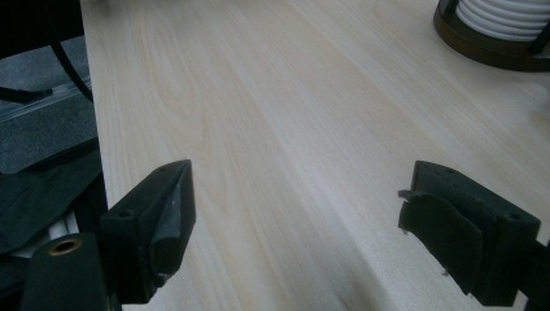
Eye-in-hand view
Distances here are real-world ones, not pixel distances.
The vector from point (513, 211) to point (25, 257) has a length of 13.3 inches.
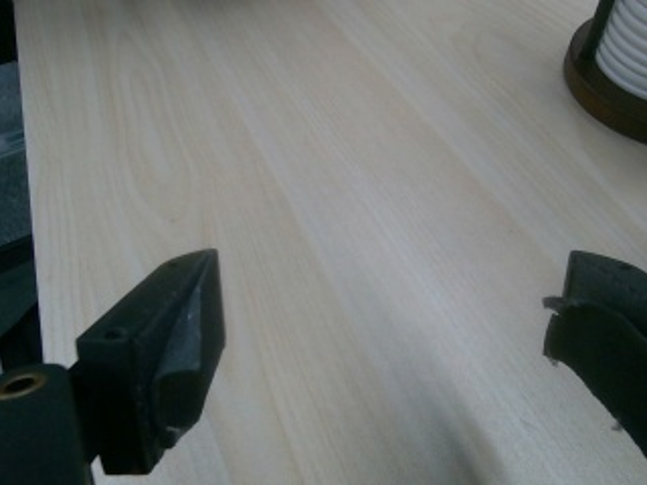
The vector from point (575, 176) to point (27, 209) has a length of 46.5 inches.
